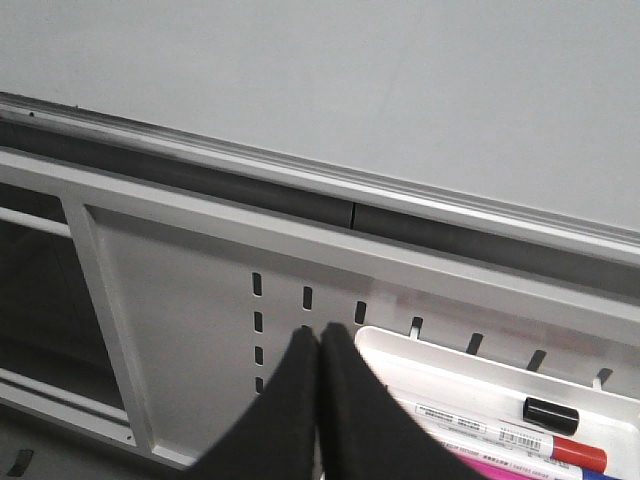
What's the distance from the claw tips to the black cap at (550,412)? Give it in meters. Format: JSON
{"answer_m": 0.265}
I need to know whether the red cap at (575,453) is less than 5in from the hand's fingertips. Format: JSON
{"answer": false}
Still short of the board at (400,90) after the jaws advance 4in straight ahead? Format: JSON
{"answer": true}
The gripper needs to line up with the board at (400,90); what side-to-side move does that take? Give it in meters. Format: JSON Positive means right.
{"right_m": 0.040}
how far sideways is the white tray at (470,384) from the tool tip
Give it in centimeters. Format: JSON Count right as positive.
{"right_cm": 10.3}
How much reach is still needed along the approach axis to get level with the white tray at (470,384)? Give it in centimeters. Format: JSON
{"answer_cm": 18.1}
